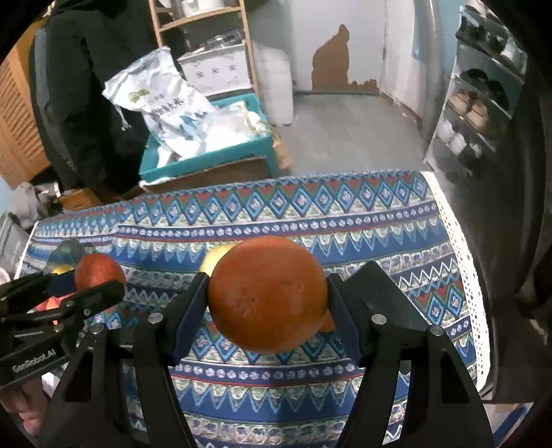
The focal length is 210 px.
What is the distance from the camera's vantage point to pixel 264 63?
0.797 meters

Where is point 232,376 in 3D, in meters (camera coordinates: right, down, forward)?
(-0.043, 0.188, 0.208)

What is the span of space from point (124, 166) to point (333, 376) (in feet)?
2.925

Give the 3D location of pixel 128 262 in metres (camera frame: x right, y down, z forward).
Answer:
(-0.227, 0.065, 0.293)

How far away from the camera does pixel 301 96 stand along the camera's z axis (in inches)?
53.38

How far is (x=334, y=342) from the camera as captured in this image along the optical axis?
8.81 inches

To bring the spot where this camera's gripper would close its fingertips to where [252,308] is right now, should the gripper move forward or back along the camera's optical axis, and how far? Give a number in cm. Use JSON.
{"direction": "back", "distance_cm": 3.9}

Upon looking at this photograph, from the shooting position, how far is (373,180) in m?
0.322

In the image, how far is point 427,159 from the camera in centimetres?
84.9

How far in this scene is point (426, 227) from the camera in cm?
27.2

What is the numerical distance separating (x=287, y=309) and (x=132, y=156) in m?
0.766

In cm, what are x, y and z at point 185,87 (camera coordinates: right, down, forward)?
(-24.2, -40.2, 50.6)

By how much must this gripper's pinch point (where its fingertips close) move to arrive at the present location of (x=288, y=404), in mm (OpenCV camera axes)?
(24, 170, 46)

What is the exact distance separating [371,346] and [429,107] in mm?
1373

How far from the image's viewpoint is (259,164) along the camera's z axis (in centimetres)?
52.6

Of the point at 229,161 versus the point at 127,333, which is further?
the point at 229,161

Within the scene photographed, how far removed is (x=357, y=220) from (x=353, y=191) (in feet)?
0.158

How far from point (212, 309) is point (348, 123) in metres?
1.285

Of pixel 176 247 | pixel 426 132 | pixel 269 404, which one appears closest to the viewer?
pixel 269 404

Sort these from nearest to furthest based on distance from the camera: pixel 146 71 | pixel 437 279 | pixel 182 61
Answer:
1. pixel 437 279
2. pixel 146 71
3. pixel 182 61

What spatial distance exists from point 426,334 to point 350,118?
1.356 meters

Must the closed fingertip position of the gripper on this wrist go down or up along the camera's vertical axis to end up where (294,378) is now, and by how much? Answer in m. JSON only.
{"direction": "down", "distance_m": 0.147}

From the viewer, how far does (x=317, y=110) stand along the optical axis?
120.9 centimetres

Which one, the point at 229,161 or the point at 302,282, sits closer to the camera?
the point at 302,282

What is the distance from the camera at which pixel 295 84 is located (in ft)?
4.318

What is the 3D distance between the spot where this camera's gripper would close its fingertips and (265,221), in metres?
0.198

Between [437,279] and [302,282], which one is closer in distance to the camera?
[302,282]
